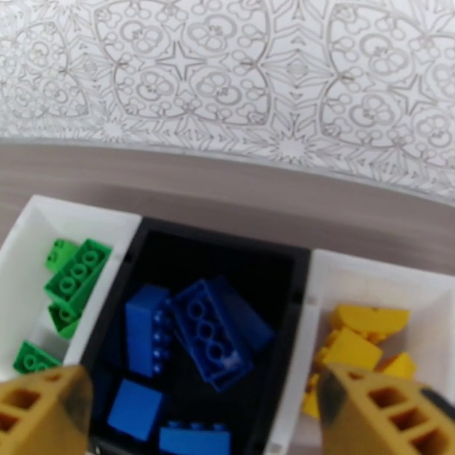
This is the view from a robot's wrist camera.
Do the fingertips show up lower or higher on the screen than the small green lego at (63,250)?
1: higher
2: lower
2
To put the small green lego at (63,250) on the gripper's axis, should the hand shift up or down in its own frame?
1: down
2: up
1
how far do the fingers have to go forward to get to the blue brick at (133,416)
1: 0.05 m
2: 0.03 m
1
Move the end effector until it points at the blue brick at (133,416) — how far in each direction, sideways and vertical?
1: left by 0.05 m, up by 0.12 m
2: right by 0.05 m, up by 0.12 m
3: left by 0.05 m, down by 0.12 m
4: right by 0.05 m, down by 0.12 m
3
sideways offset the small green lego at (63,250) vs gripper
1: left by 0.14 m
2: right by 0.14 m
1
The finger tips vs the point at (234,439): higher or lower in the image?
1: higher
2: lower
1
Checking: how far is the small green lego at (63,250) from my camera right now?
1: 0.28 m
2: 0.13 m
1
